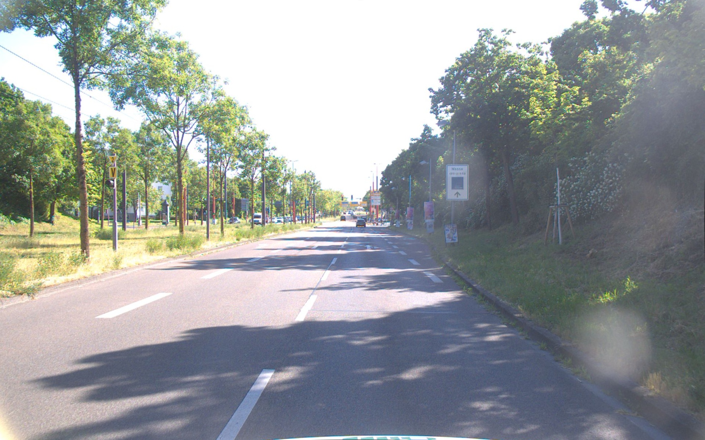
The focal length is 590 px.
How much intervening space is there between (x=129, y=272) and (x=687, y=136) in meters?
14.8

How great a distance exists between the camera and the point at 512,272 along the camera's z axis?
14.2m

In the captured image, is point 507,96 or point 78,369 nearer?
point 78,369

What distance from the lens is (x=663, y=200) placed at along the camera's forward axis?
16536 millimetres

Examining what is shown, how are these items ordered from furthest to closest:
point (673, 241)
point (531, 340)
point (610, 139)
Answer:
point (610, 139) > point (673, 241) > point (531, 340)

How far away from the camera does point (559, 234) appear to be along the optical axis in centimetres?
1893

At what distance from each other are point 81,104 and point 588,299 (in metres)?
13.2

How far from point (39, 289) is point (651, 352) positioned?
33.0ft

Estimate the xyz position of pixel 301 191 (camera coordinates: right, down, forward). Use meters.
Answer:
(-7.19, -3.02, 75.17)

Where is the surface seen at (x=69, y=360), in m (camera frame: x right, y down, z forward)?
(-3.03, 1.45, 6.22)

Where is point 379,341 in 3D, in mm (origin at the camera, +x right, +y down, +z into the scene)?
(275, 1514, 7547)

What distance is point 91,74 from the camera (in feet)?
56.5

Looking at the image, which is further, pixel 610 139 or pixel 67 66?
pixel 610 139

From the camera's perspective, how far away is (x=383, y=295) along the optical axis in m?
11.9

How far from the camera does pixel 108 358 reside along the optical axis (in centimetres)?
637

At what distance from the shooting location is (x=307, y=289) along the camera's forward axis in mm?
12668

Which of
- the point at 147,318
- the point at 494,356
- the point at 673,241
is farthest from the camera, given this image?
the point at 673,241

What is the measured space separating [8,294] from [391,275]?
926 centimetres

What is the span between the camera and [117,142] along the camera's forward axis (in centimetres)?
4632

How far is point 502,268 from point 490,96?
1495cm

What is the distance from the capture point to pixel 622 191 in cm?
1792

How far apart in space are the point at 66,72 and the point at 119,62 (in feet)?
5.19

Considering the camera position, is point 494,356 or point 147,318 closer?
point 494,356
